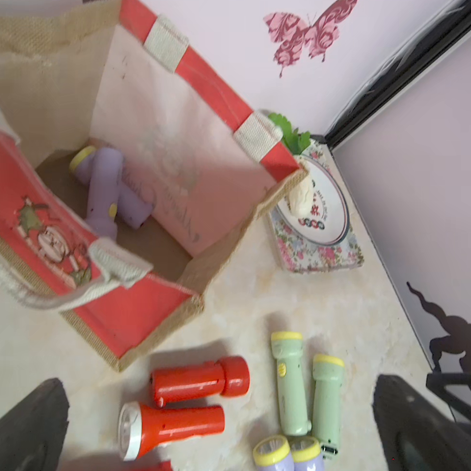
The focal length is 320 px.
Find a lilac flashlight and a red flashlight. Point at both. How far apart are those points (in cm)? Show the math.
Lilac flashlight: pixel (273, 460), depth ≈ 38.2 cm
Red flashlight: pixel (180, 383), depth ≈ 37.5 cm
Difference in the image plane ≈ 14.0 cm
Depth difference = 38.2 - 37.5 = 0.7 cm
Total distance = √(difference in the image plane² + depth difference²) = √(14.0² + 0.7²) = 14.0 cm
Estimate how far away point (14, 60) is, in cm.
25.4
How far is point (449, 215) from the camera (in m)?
0.676
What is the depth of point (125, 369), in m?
0.376
